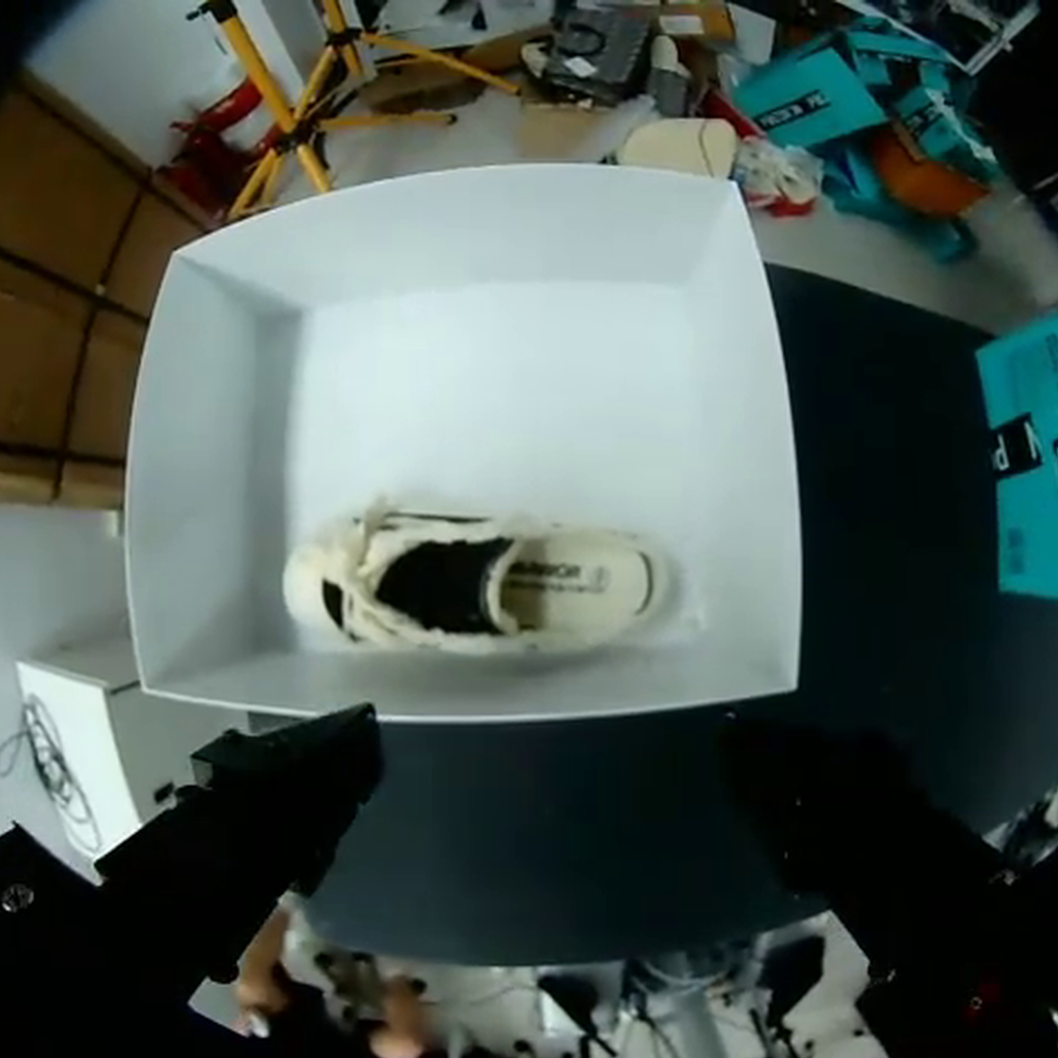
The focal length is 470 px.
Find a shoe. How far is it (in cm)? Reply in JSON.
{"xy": [473, 587], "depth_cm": 27.7}
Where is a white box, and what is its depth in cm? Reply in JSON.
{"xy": [542, 341], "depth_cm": 33.9}
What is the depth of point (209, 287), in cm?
24.7
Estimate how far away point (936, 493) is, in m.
0.349
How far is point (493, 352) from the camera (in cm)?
33.8
